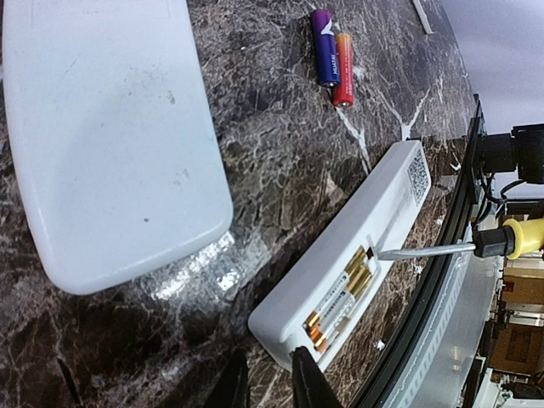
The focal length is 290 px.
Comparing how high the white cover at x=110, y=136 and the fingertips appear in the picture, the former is higher.
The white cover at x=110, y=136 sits 8.6 cm from the gripper's fingertips.
